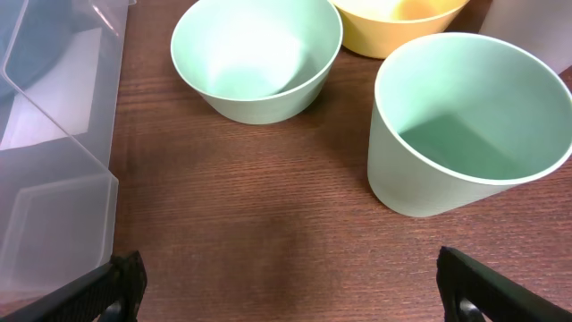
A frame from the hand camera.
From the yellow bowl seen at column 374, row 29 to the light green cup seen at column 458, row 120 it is nine centimetres.
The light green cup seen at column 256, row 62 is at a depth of twenty-five centimetres.
